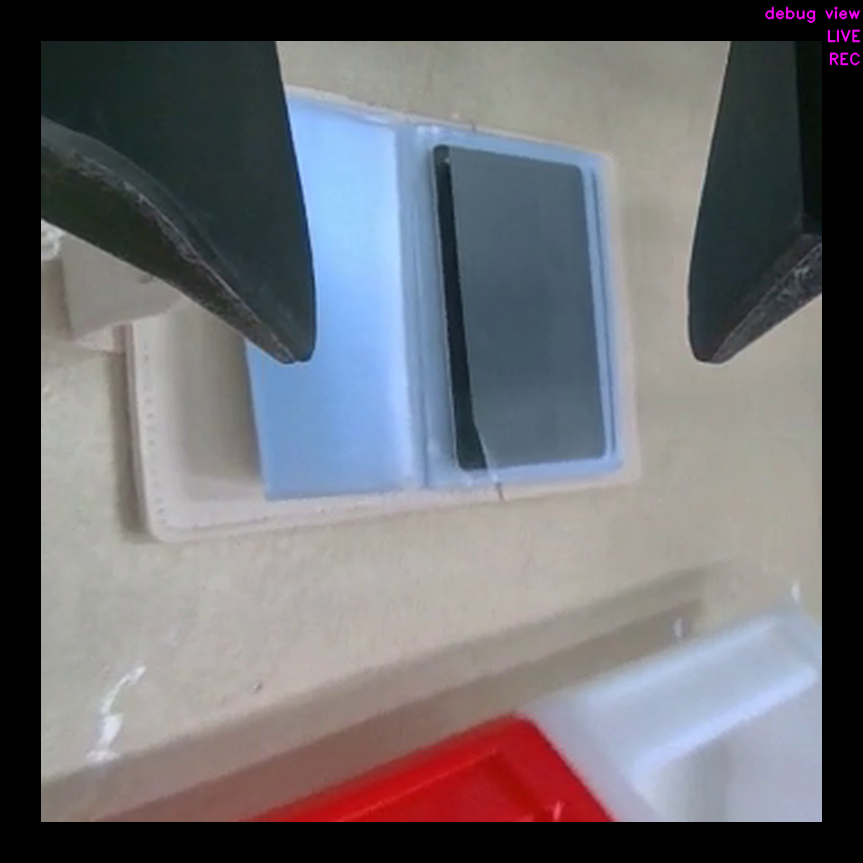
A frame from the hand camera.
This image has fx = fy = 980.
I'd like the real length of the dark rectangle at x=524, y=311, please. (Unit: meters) 0.09
